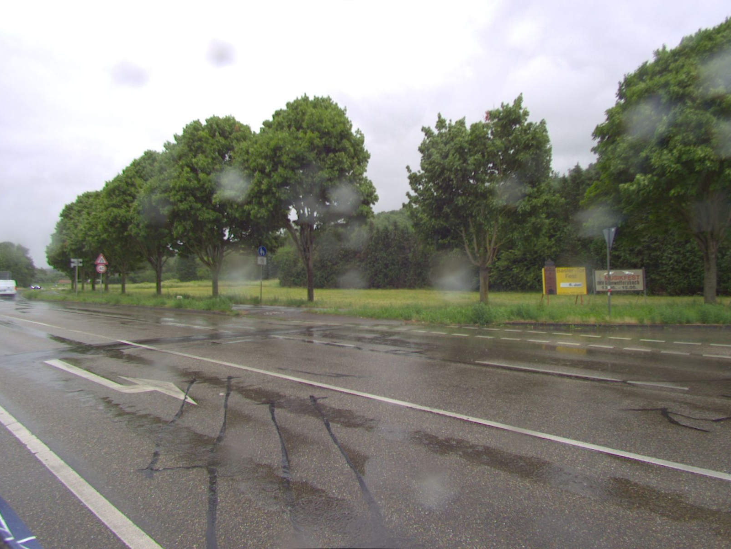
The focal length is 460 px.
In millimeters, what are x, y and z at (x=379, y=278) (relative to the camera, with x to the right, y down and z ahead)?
(1743, 543, 59262)

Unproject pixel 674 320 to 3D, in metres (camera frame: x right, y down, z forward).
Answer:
(9.44, 1.36, 14.29)

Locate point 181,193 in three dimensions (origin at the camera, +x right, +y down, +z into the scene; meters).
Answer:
(-11.05, -4.74, 27.00)

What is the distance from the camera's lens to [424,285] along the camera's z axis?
179ft

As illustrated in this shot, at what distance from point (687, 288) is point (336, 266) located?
44.3 m

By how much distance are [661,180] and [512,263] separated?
28.2m

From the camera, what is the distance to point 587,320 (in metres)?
14.7

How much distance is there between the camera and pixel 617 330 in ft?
47.1

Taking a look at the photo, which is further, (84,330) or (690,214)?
(690,214)

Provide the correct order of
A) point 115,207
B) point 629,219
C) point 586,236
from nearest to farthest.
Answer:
point 629,219 < point 115,207 < point 586,236

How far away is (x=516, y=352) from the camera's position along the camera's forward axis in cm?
1530

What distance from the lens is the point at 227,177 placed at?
23.3 meters

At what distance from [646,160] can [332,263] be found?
5104 centimetres

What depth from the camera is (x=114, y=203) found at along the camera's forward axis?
34.8 m

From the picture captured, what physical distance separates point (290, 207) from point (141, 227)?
1358 centimetres

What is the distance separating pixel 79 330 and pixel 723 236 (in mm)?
24863

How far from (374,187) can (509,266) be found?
80.1 ft

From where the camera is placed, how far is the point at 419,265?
185 ft

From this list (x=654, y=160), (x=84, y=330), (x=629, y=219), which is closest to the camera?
(x=84, y=330)

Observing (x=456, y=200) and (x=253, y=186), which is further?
(x=253, y=186)

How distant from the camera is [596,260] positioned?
1611 inches

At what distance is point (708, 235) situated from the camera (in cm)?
2009

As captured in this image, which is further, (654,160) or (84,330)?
(654,160)
